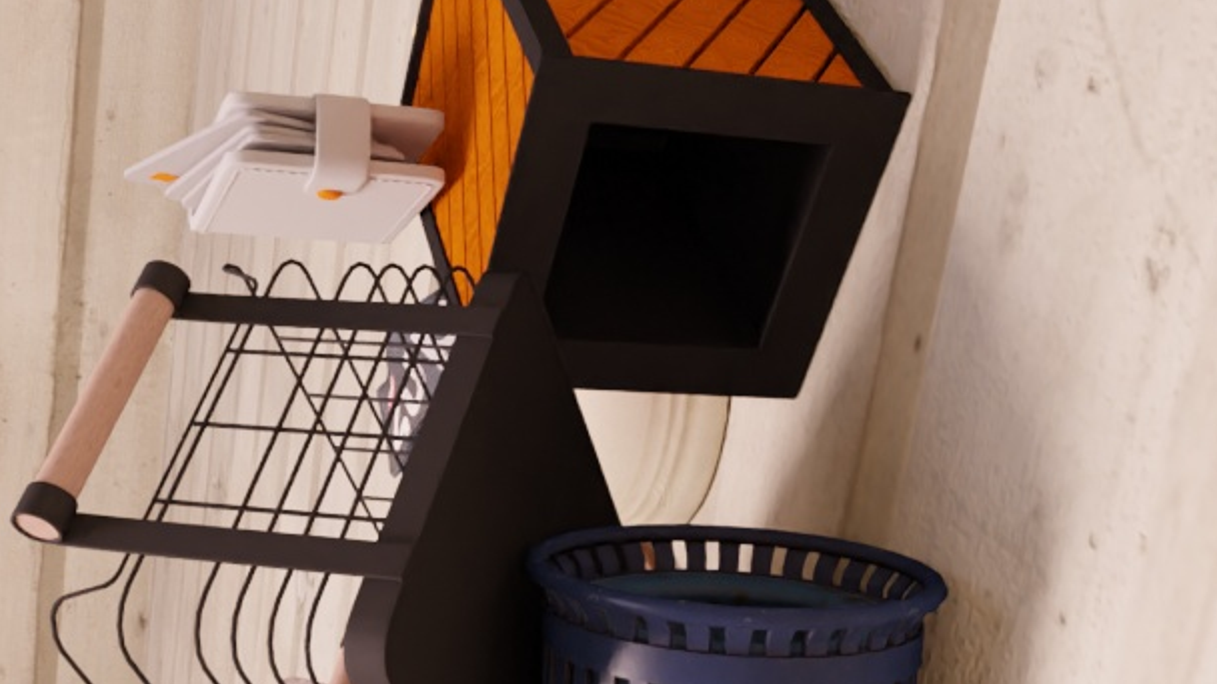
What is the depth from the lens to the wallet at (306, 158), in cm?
74.4
